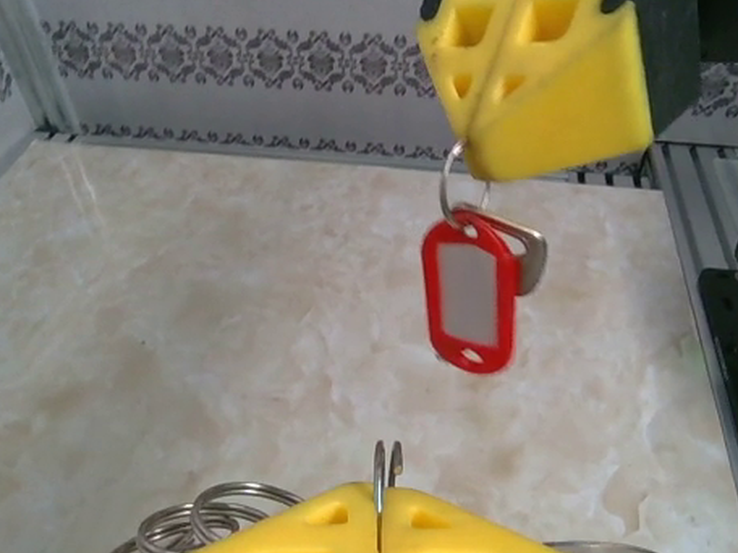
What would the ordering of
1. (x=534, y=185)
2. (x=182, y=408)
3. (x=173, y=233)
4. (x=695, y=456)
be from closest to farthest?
(x=695, y=456) → (x=182, y=408) → (x=173, y=233) → (x=534, y=185)

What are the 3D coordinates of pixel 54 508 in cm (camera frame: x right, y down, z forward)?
(-20.8, 15.3, 41.7)

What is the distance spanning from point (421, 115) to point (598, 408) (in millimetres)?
414

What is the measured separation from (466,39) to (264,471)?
1.159 ft

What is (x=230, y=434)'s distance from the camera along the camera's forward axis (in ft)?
1.49

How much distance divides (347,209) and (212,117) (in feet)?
0.87

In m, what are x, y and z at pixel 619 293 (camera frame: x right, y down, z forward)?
(0.215, 0.015, 0.543)

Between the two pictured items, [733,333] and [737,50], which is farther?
[733,333]

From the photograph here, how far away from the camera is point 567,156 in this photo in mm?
136

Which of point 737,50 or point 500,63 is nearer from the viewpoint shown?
point 500,63

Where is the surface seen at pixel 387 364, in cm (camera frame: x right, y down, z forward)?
(1.5, 6.9, 49.6)

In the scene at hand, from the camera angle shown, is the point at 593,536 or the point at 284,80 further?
the point at 284,80

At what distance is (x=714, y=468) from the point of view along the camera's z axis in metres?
0.42

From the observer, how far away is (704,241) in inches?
23.14

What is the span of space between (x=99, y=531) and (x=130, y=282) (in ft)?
0.77

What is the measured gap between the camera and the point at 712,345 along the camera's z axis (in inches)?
19.59

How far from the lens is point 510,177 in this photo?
0.14m

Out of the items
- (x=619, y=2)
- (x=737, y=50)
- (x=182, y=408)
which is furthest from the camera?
(x=182, y=408)

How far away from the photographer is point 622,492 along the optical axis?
0.41 metres

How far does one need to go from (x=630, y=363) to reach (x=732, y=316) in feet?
0.34

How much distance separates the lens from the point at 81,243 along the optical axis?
614 mm

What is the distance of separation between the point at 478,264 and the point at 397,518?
0.07 metres

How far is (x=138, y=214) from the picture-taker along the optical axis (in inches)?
25.36
